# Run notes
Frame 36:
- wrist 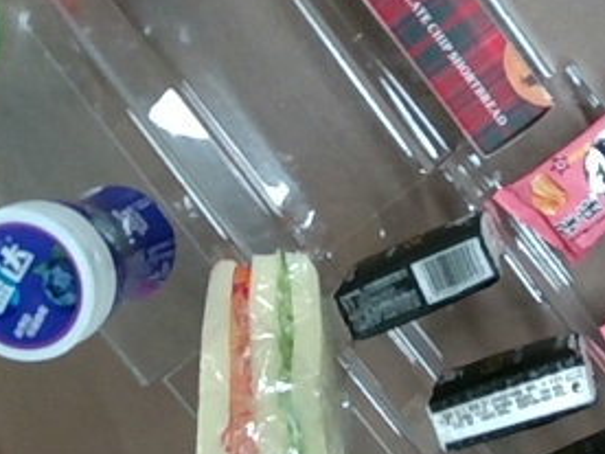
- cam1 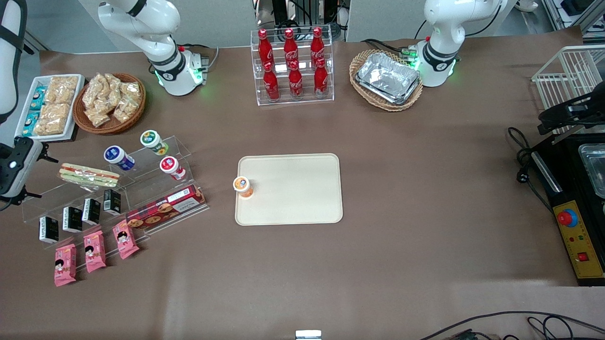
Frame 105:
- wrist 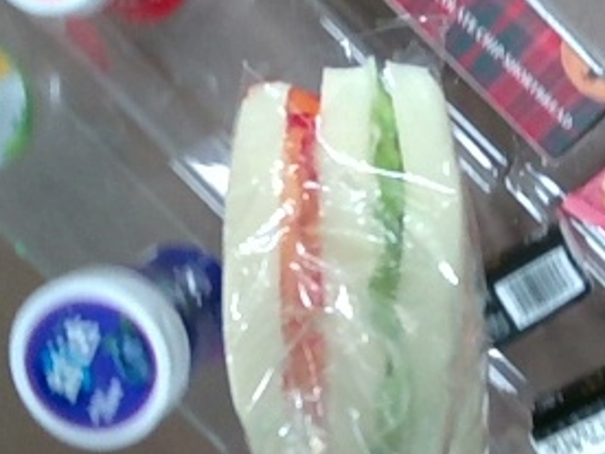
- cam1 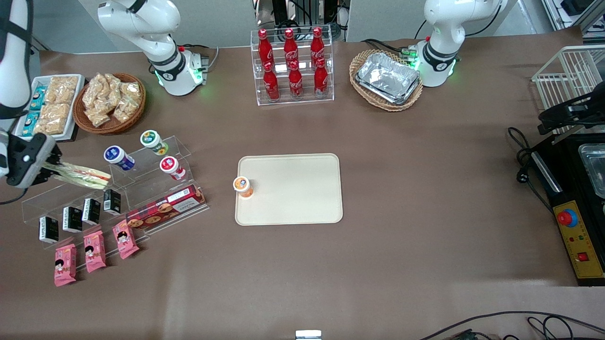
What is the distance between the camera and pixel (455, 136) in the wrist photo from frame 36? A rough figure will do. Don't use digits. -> Forty-eight centimetres.
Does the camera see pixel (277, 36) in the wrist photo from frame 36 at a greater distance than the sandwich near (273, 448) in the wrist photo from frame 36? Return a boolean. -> True
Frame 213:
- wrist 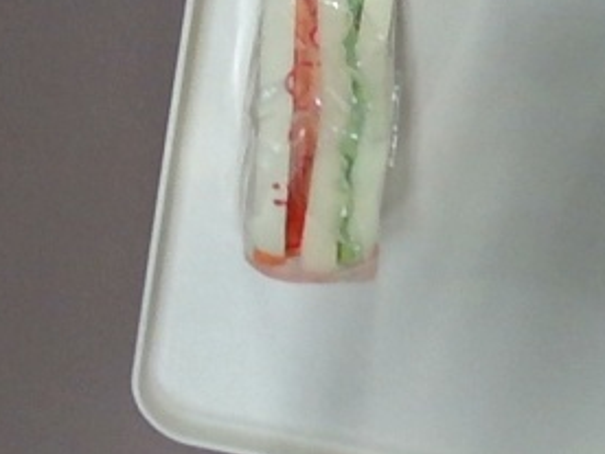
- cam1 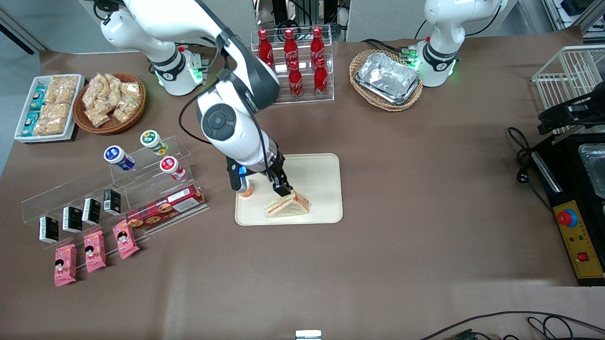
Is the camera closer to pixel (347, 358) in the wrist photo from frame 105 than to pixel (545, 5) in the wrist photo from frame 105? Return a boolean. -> True
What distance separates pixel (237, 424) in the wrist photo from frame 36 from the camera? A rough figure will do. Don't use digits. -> Thirty-two centimetres.
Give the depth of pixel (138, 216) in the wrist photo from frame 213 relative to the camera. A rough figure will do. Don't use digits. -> Forty centimetres.
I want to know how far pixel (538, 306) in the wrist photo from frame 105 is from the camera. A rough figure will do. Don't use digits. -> Thirty-three centimetres.
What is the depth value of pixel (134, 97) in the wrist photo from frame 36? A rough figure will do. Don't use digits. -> Thirty-nine centimetres.
